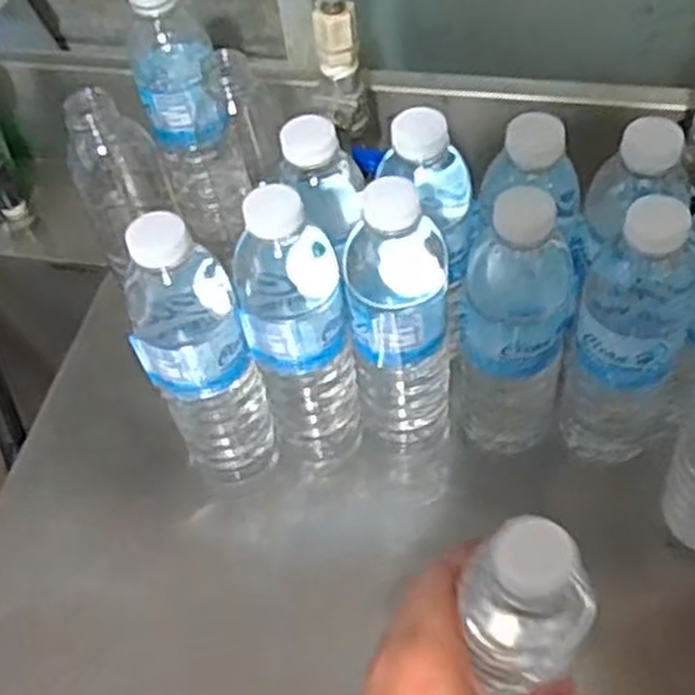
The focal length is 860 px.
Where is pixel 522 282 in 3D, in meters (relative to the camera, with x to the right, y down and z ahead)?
(0.099, -0.036, 0.485)

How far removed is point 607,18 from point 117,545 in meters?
0.55

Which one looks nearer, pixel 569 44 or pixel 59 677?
pixel 59 677

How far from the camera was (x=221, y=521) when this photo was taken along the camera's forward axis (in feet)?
1.91

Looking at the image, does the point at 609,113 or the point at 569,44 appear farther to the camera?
the point at 569,44

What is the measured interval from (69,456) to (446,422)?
0.864ft

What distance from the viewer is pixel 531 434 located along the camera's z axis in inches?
23.13

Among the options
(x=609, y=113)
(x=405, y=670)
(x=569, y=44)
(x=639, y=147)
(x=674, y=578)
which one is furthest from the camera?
(x=569, y=44)

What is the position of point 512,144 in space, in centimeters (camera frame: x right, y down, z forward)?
(9.1, -11.1, 48.4)

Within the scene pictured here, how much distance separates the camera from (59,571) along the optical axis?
55.9cm

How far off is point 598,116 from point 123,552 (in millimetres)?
465

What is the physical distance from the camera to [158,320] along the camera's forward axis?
0.49m

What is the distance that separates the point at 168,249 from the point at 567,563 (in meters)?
0.26

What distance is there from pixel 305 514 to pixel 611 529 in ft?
0.68

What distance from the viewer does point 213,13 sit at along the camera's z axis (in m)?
0.84

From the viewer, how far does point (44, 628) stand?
1.759 feet

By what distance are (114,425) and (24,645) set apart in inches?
6.22

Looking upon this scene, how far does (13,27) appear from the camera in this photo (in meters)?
0.79

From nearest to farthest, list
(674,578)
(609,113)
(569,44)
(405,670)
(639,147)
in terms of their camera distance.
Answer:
(405,670), (639,147), (674,578), (609,113), (569,44)

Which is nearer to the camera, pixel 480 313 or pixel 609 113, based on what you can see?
pixel 480 313

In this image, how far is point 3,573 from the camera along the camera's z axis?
559 millimetres

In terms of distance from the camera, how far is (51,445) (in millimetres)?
605

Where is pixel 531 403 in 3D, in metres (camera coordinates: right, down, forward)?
(0.126, 0.039, 0.585)
